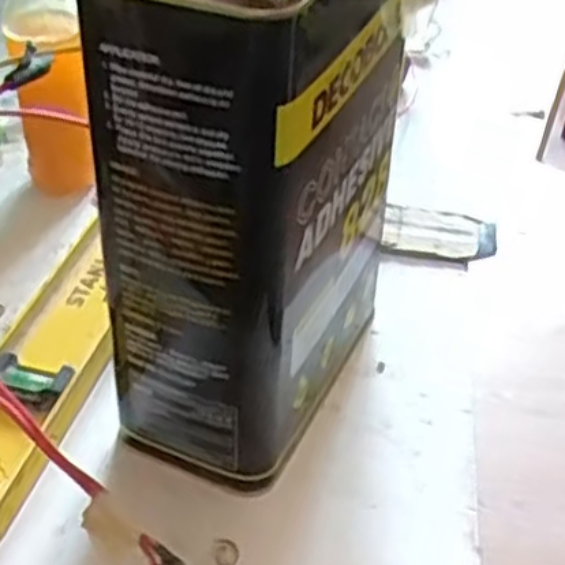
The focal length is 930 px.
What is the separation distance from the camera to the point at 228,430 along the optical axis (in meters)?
0.42

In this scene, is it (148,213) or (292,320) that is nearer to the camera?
(148,213)

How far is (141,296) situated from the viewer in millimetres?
394

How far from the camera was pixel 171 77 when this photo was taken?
32.1 centimetres

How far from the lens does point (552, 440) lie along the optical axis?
1485 millimetres

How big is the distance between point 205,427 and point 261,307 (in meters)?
0.08

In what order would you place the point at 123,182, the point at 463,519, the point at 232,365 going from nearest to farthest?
the point at 123,182, the point at 232,365, the point at 463,519

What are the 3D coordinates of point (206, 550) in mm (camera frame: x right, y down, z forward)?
(-35, 122, 423)

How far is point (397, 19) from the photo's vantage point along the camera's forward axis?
419 mm

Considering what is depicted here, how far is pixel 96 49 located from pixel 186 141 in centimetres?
4.6

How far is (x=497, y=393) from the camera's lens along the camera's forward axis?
1574 mm

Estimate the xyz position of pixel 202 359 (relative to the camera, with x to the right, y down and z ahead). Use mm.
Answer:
(-35, 34, 403)

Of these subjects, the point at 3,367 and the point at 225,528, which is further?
the point at 3,367

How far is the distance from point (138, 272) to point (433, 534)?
0.613 feet

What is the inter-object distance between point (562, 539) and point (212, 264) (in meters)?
1.12

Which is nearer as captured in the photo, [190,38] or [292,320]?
[190,38]

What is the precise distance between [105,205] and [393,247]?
27.0cm

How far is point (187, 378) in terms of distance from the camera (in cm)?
41.3

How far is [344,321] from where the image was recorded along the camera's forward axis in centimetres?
47.7

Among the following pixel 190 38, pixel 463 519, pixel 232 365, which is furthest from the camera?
pixel 463 519

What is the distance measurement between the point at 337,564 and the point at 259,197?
0.18 meters

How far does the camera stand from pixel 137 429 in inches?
17.87

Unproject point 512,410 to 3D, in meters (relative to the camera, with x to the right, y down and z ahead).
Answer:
(0.374, 0.208, 1.536)
